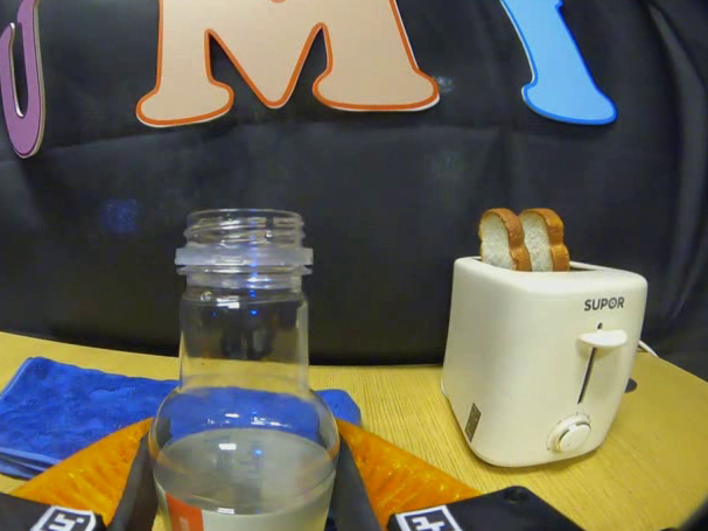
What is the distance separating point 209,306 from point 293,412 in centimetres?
4.1

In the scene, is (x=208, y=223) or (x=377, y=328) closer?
(x=208, y=223)

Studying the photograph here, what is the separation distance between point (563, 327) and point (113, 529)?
250 millimetres

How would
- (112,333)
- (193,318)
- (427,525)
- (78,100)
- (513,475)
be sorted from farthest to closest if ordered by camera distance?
(112,333) > (78,100) > (513,475) > (193,318) > (427,525)

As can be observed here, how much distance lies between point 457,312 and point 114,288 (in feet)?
1.45

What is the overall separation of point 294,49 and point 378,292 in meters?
0.34

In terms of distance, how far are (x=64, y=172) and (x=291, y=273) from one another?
0.50m

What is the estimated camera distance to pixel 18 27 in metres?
0.28

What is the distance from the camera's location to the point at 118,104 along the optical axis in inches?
14.38

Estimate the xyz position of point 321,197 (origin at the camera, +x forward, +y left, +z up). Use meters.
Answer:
(0.410, 0.035, 0.086)

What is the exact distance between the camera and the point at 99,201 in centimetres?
39.6

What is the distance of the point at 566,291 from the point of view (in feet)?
0.69

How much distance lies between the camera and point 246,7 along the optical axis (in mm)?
345

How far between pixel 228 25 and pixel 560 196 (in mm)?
475

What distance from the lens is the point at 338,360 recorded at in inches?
19.10

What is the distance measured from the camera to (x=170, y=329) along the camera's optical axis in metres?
0.46

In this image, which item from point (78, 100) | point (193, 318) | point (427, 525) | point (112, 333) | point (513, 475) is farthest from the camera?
point (112, 333)

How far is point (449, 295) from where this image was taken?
0.45 m

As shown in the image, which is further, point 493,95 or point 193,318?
point 493,95

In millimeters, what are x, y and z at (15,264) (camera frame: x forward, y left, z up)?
(410, 534, 2)

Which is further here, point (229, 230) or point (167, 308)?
point (167, 308)

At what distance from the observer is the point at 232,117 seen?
379 millimetres

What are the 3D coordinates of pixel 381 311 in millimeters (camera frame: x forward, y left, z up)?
(456, -36, -63)
